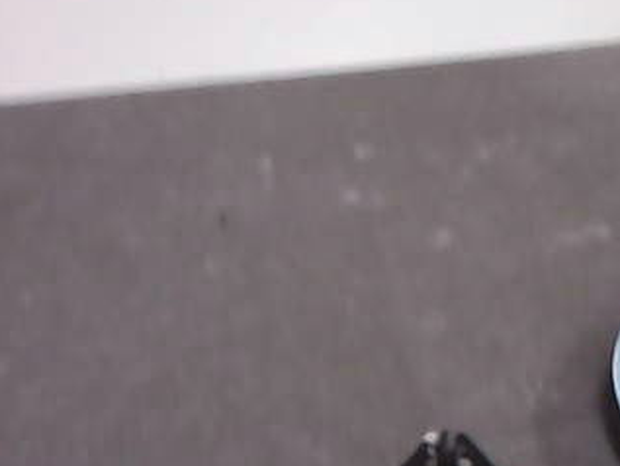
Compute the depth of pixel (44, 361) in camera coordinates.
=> Approximately 41.7 centimeters.
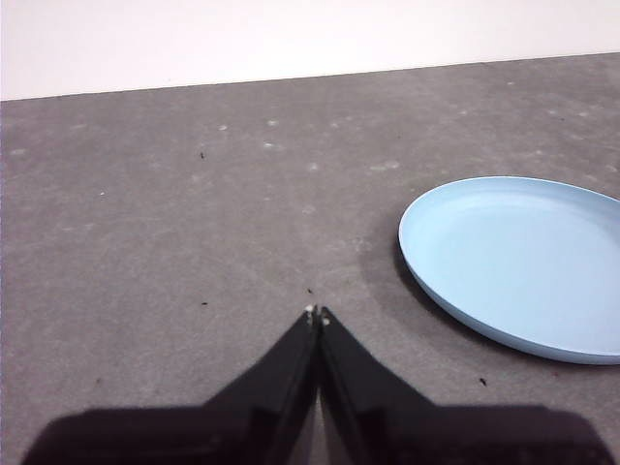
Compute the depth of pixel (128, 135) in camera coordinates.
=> Approximately 55.7 centimeters.
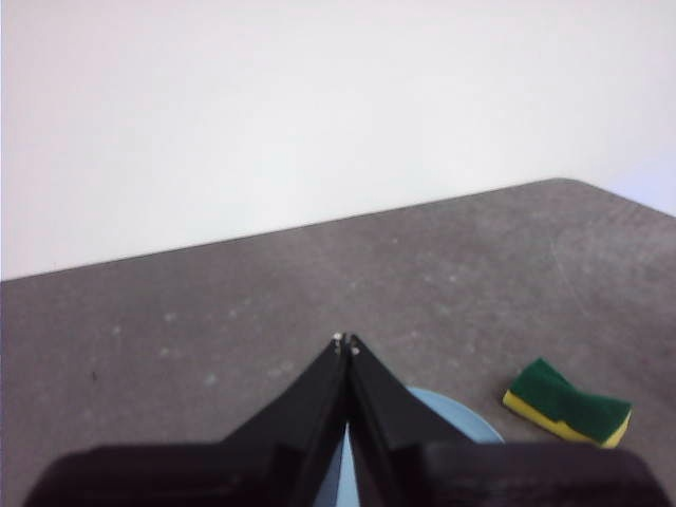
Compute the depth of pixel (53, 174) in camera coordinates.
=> Approximately 69.5 centimeters.
